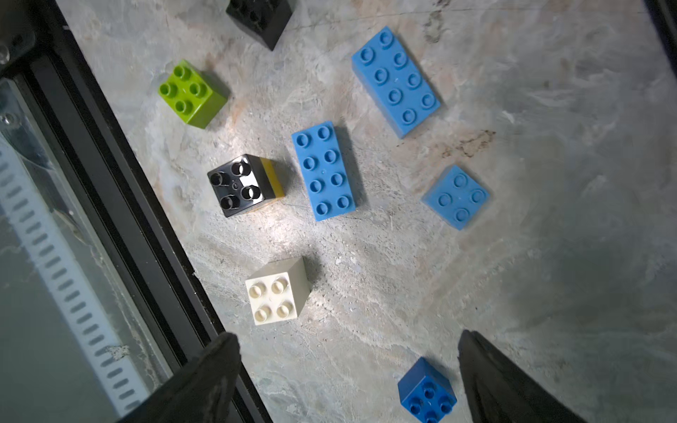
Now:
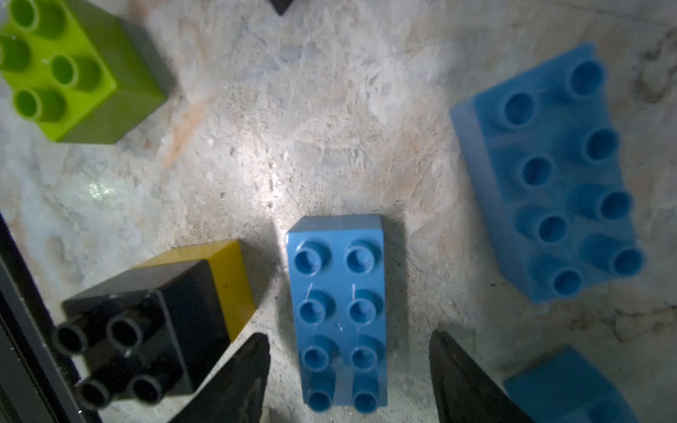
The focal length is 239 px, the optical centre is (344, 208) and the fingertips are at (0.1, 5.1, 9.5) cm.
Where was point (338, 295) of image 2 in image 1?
[318, 154]
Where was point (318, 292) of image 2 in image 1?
[309, 156]
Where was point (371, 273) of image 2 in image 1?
[330, 140]
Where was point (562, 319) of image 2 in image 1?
[437, 153]
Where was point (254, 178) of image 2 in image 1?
[272, 126]
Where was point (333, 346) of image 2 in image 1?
[321, 181]
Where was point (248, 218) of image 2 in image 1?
[272, 147]
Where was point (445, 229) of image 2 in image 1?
[367, 124]
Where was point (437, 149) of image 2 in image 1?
[352, 88]
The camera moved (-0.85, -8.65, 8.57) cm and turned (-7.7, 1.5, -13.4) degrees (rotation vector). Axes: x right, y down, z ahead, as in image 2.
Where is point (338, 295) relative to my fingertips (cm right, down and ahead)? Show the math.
In image 1: (318, 154)
Lens distortion: small
With the camera's turn undone = (318, 154) rotated by (7.7, -1.5, 13.4) degrees = (328, 113)
Parallax in y = 113 - 295 = -182 px
Pixels from centre = 113 - 208 = -95 px
Depth = (focal length · move down - pixels from centre · move ahead) / parallax = (239 · (-8.65) - (-95) · 8.57) / (-182) = (-2067.35 - (-814.15)) / (-182) = -1253.2 / (-182) = 6.9 cm
Right of the camera ≈ -0.2 cm
Down from the camera ≈ 2.3 cm
From the fingertips = (right, down, depth) - fingertips = (-0.2, 2.3, 6.9) - (0.1, 5.1, 9.5) = (-0.3, -2.8, -2.6) cm
Between the fingers? no
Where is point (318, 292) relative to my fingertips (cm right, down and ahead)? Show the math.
In image 1: (309, 156)
Lens distortion: small
With the camera's turn undone = (309, 156) rotated by (7.7, -1.5, 13.4) degrees = (319, 113)
Parallax in y = 113 - 292 = -179 px
Pixels from centre = 113 - 208 = -95 px
Depth = (focal length · move down - pixels from centre · move ahead) / parallax = (239 · (-8.65) - (-95) · 8.57) / (-179) = (-2067.35 - (-814.15)) / (-179) = -1253.2 / (-179) = 7.0 cm
Right of the camera ≈ -0.8 cm
Down from the camera ≈ 2.3 cm
From the fingertips = (right, down, depth) - fingertips = (-0.8, 2.3, 7.0) - (0.1, 5.1, 9.5) = (-0.9, -2.8, -2.5) cm
Between the fingers? no
